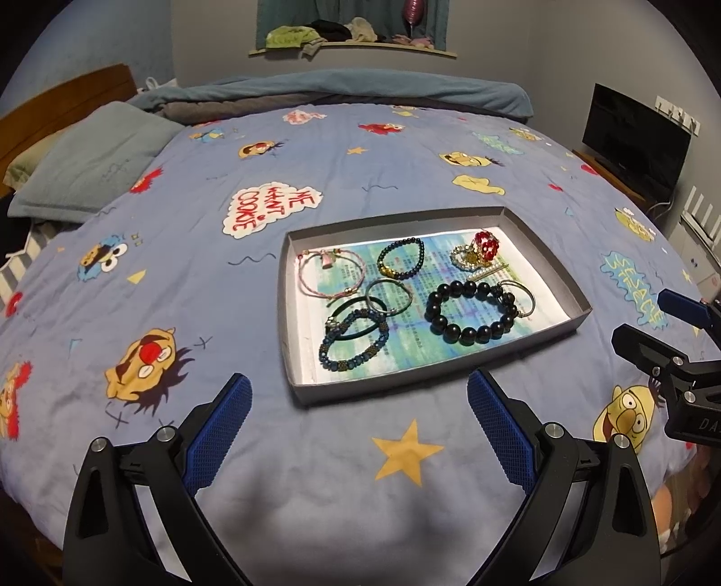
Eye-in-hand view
Prompt: How distant is the spot at (512, 365) from the spot at (137, 323)? [cm]
Response: 40

Prompt: Check the photo: how much farther is the spot at (137, 323) than the spot at (334, 443)? [cm]
Response: 6

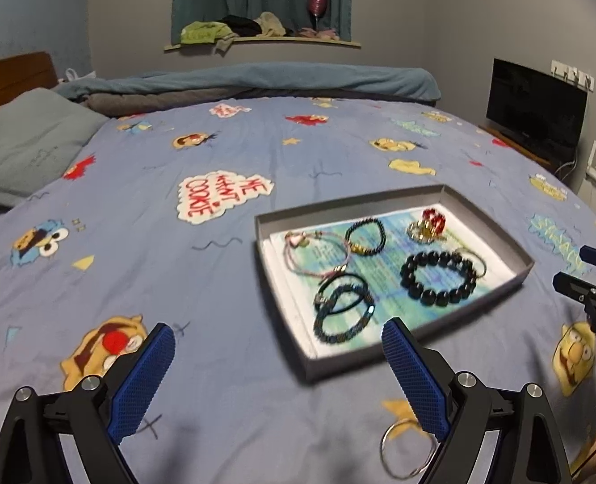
Prompt: How distant is the spot at (156, 45) from the spot at (99, 237)? [cm]
Response: 216

Prompt: Check the photo: how much farther is the spot at (156, 45) than the spot at (79, 298)? [cm]
Response: 132

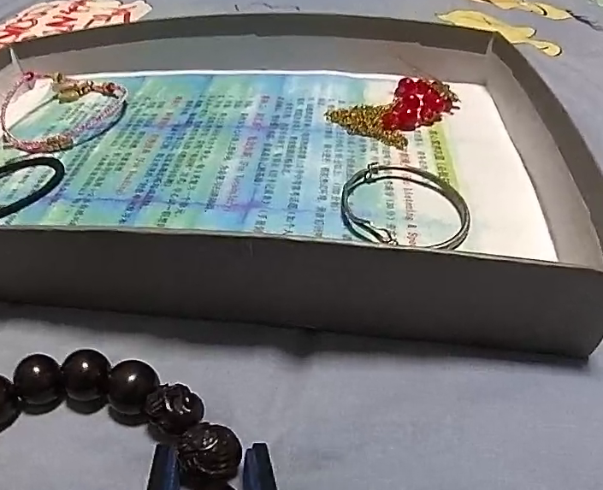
Prompt: How distant is the spot at (364, 272) from the spot at (328, 380)? [cm]
Response: 3

Prompt: Check the photo: how much farther is the spot at (328, 380) than the spot at (301, 476)? [cm]
Response: 2

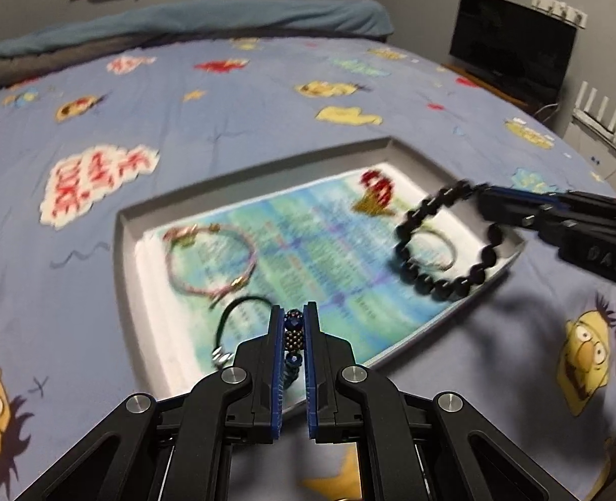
Prompt: How distant is the spot at (382, 413) from the spot at (206, 271)? [cm]
Response: 19

Prompt: Check the photo: how much farther is the spot at (160, 48) than the spot at (206, 271)? [cm]
Response: 54

